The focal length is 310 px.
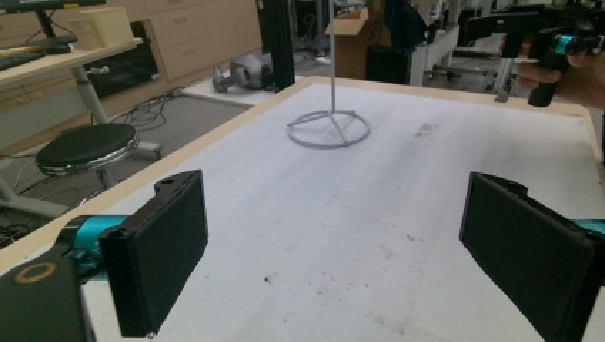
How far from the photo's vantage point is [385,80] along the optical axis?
90.37 inches

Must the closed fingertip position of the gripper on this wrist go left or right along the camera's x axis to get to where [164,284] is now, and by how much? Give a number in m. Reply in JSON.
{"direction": "left", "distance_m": 0.040}

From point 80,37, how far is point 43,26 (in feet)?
1.32

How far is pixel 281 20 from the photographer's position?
1363mm

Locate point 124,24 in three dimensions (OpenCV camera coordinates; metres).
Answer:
(-0.829, -0.681, 1.433)

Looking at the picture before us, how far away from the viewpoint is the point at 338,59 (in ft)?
7.55

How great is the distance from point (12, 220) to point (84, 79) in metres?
0.79

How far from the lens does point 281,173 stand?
16.66 inches

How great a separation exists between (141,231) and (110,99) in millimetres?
2834

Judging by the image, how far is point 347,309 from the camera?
0.25m

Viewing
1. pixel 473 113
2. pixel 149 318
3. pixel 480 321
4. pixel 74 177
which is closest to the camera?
pixel 149 318

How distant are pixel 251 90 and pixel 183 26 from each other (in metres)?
0.89

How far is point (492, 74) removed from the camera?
2411 millimetres

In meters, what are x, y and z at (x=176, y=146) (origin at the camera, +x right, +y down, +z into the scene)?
(-0.795, -0.155, 1.945)

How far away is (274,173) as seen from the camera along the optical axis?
42.5 cm

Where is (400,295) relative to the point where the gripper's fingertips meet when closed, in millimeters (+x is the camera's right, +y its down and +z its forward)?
(72, 97, 144)

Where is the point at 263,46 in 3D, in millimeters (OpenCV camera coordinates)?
(-443, -1401, 3479)

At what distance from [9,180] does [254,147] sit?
2.10 metres

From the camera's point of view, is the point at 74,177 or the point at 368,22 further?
the point at 368,22

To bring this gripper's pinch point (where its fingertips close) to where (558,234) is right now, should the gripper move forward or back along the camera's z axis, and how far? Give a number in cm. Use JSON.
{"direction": "back", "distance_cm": 5.6}

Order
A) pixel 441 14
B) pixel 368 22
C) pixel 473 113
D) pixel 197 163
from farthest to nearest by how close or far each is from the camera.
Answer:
1. pixel 441 14
2. pixel 368 22
3. pixel 473 113
4. pixel 197 163

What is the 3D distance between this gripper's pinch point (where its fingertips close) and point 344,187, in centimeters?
27.6

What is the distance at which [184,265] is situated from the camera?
3.04 inches

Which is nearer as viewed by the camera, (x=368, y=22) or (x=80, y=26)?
(x=80, y=26)

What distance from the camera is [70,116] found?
171.7cm

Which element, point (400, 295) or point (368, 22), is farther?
point (368, 22)

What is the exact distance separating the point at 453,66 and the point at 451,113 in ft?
8.23
